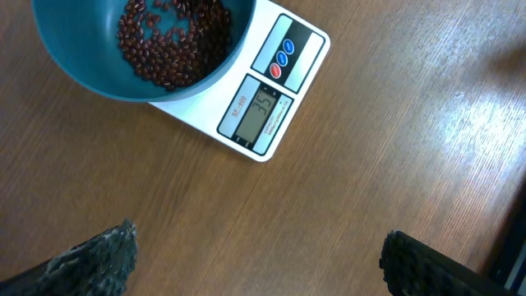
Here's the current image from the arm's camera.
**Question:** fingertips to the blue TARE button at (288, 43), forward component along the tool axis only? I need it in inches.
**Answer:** 8.9 inches.

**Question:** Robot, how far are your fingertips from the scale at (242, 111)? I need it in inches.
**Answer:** 7.6 inches.

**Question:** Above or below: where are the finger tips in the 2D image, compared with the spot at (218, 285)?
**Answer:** Above.

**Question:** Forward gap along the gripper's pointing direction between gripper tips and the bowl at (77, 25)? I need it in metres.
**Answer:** 0.179 metres.

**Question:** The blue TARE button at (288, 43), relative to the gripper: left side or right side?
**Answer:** Right.

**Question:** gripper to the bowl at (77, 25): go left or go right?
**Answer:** Left.

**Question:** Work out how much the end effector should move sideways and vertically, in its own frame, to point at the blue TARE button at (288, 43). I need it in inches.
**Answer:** 1.0 inches to the right, 1.9 inches up.

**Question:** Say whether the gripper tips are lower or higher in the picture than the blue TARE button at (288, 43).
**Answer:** Lower.

